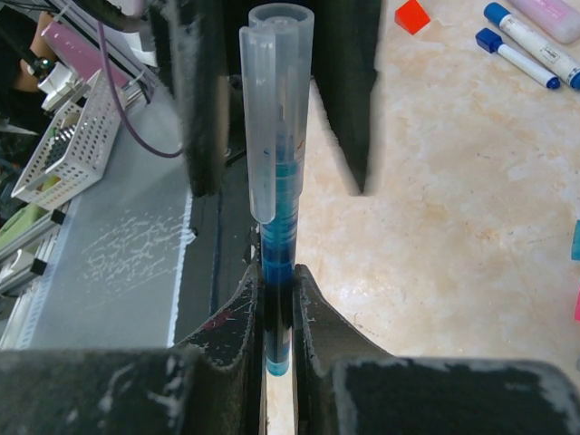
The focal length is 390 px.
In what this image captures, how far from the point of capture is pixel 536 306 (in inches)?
9.67

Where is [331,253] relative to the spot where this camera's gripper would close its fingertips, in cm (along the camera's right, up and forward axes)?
(4.1, -1.2, 21.6)

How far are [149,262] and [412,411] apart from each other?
542 millimetres

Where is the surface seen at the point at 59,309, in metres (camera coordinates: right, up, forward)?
(-0.369, -0.147, 0.623)

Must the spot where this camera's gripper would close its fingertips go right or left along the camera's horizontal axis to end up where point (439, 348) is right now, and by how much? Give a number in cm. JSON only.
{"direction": "right", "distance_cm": 10.6}

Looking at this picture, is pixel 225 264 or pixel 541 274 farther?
pixel 225 264

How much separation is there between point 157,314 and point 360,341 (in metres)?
0.433

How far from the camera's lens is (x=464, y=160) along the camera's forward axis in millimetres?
329

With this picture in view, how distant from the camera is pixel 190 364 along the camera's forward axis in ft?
0.112

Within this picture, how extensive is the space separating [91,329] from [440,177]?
485 mm

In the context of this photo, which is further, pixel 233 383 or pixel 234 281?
pixel 234 281

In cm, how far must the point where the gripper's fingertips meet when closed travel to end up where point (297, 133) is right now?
7.0

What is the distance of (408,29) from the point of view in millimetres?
450

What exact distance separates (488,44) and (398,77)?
94mm

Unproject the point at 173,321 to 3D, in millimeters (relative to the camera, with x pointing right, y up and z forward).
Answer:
(-132, -117, 443)

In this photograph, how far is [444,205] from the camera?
319 mm

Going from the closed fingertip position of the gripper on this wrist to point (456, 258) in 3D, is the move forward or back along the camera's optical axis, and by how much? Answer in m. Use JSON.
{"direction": "forward", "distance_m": 0.143}

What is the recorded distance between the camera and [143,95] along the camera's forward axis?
88.9 cm

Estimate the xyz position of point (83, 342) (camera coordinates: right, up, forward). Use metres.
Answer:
(-0.281, -0.170, 0.531)

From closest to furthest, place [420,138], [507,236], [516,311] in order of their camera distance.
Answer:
1. [516,311]
2. [507,236]
3. [420,138]

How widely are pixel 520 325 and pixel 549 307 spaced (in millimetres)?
21

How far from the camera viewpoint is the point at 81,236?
713 millimetres

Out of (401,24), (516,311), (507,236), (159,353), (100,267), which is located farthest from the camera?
(100,267)

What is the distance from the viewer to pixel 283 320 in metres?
0.132

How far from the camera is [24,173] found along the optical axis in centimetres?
85.0

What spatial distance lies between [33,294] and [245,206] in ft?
1.642

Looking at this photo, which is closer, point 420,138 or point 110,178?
point 420,138
